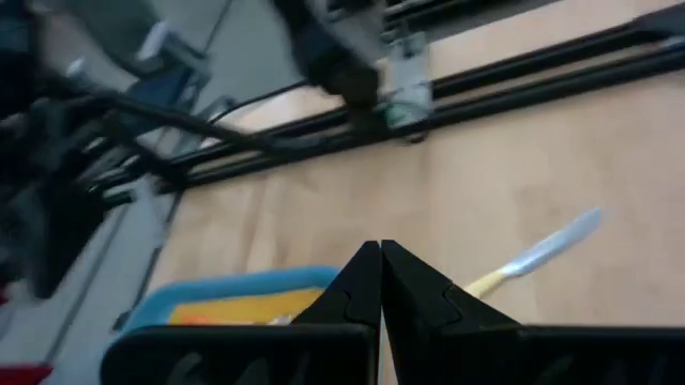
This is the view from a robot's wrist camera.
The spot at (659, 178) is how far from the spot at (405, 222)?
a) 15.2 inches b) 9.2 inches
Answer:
b)
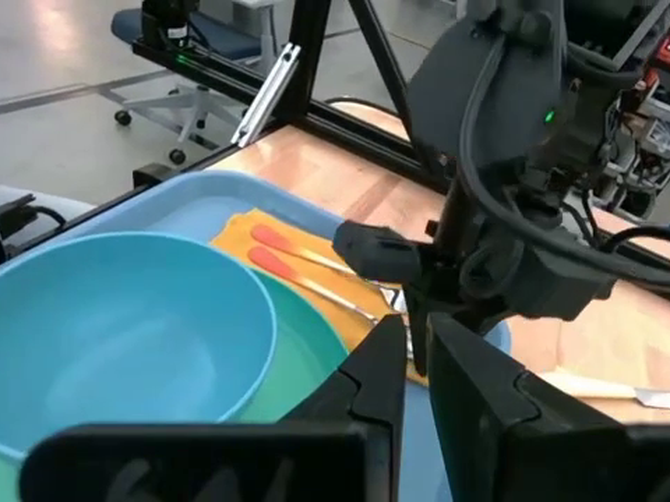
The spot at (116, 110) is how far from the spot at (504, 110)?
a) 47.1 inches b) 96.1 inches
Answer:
b)
